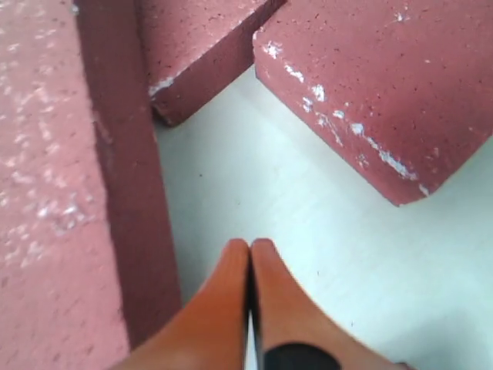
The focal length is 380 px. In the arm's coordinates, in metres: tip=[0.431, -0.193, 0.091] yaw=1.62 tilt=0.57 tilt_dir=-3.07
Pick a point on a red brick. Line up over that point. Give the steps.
Red brick: at (89, 284)
Spot straight below the gripper: (250, 260)
Offset right in the picture ≈ -0.056 m
Offset up in the picture ≈ -0.006 m
Picture right, in the arm's axes = (cos(yaw), sin(yaw)) = (cos(1.62), sin(1.62)) = (-0.049, 0.999)
Picture up, in the arm's axes = (-sin(yaw), cos(yaw)) = (-0.999, -0.049)
Move = offset right × picture right + offset up × picture up = -0.056 × (-0.049, 0.999) + (-0.006) × (-0.999, -0.049) = (0.009, -0.056) m
New position = tip + move = (0.431, -0.193) + (0.009, -0.056) = (0.440, -0.249) m
Length of the move = √(0.009² + (-0.056)²) = 0.057 m
Lined up to begin with (within 0.02 m)? 0.057 ≥ 0.02, so no
